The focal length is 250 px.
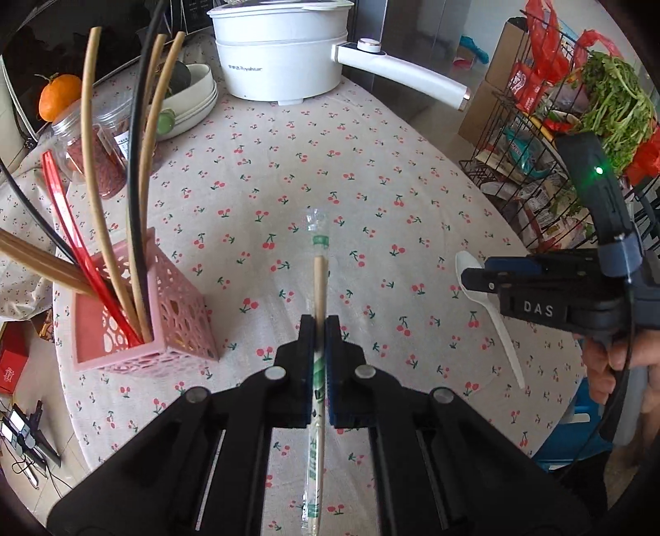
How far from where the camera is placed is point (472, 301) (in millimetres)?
216

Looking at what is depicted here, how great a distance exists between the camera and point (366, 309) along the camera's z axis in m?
0.21

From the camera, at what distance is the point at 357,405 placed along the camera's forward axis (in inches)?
2.65

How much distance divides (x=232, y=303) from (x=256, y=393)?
15.6cm

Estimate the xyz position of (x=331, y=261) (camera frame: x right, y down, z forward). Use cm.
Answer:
(1.1, 0.2, 23.4)

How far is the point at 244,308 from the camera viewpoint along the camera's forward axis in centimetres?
21.0

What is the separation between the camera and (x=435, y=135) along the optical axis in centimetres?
83.7

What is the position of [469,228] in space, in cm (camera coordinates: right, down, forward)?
(17.5, -3.6, 25.7)

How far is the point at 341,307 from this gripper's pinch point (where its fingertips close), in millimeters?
86

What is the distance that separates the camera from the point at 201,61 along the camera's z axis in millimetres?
419

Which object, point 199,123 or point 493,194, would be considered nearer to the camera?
point 199,123

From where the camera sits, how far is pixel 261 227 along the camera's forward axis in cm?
24.9

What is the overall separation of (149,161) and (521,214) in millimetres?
506

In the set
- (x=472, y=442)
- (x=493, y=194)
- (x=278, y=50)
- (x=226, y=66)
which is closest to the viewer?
(x=472, y=442)

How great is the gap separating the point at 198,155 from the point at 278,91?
6.18 inches

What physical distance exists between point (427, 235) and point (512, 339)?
146 mm

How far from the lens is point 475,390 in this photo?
17.3cm

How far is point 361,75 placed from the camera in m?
0.46

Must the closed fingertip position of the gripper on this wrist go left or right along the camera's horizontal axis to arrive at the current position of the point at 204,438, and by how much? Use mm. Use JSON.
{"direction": "left", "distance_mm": 31}

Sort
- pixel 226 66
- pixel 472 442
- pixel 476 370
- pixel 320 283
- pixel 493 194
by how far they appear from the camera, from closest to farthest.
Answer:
pixel 472 442 < pixel 320 283 < pixel 476 370 < pixel 226 66 < pixel 493 194

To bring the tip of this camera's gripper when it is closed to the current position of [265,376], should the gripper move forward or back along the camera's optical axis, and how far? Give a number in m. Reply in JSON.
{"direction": "back", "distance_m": 0.056}

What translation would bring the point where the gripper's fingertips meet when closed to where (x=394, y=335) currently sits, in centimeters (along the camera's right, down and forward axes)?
(6.5, 3.0, 7.2)

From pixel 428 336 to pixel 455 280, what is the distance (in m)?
0.07

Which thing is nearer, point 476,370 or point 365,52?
point 476,370

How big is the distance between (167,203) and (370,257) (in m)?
0.24

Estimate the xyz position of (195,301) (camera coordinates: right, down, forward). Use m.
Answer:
(-0.100, 0.034, 0.188)

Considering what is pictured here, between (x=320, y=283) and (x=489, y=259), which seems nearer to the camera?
(x=320, y=283)
